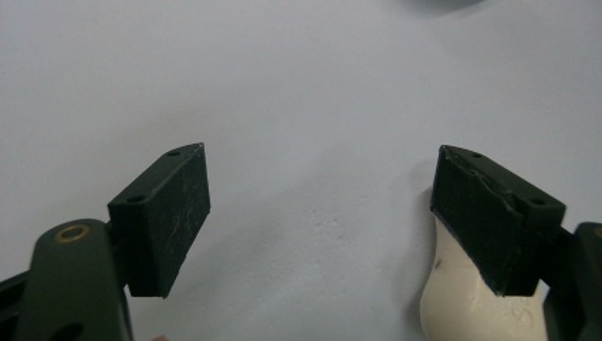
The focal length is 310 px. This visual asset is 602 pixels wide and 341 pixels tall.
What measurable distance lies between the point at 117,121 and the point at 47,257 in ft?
0.38

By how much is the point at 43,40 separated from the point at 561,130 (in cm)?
33.8

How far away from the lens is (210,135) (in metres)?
0.16

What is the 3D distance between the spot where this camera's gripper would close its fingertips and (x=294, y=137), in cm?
6.7

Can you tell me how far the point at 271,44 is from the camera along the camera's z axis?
0.20 metres

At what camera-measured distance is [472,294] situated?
0.389 ft

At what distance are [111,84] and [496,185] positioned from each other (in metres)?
0.18

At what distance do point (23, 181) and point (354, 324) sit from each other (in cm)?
15.8

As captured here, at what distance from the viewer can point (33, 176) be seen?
0.14m

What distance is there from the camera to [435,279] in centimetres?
13.0

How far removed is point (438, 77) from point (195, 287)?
0.21 m

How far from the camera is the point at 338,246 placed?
0.483 ft

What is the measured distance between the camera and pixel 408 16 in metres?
0.25

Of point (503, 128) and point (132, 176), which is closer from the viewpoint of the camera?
point (132, 176)

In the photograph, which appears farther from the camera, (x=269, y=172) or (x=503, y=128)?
(x=503, y=128)

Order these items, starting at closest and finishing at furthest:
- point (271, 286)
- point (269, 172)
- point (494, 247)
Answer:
point (494, 247), point (271, 286), point (269, 172)

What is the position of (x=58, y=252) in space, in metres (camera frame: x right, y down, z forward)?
(-0.049, 0.016, 0.061)

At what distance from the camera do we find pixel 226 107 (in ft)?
0.57

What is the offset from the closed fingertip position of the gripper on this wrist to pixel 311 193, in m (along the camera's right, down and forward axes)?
(0.001, 0.016, 0.050)

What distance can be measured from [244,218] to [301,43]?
0.13m

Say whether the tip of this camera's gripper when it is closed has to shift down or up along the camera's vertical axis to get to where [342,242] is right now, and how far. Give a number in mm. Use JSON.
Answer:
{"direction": "down", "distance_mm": 39}

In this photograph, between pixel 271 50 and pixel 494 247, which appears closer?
pixel 494 247

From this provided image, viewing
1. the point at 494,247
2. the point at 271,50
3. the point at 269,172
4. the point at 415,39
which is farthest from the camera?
the point at 415,39

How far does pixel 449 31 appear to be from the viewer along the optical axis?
0.823 feet

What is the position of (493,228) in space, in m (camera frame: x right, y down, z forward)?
(0.049, 0.015, 0.078)

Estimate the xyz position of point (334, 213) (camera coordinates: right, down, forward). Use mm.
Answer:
(17, 22, 155)

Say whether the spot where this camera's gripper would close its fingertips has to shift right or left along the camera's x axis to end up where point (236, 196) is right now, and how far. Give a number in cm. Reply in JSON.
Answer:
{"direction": "left", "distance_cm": 3.6}
